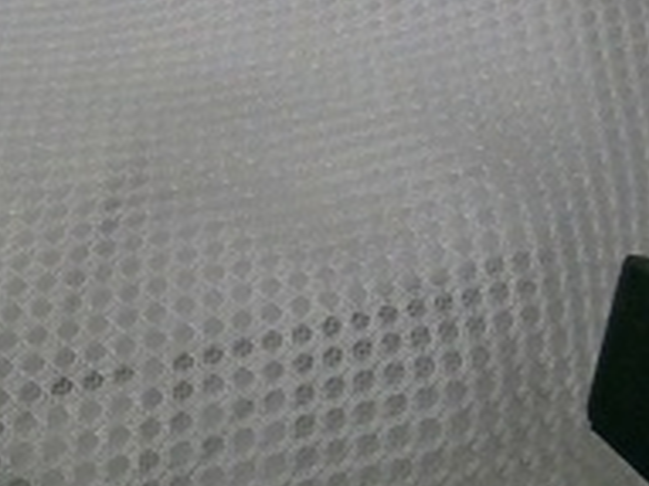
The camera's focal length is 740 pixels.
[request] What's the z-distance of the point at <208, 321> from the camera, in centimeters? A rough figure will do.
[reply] 12 centimeters
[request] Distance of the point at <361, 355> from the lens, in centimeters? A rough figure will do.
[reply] 12 centimeters
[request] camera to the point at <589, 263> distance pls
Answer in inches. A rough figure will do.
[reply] 5 inches
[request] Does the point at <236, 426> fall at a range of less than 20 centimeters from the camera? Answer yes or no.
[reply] yes
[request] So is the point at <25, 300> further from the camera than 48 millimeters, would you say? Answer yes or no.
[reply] yes
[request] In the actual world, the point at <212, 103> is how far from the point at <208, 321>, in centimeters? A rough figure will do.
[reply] 5 centimeters
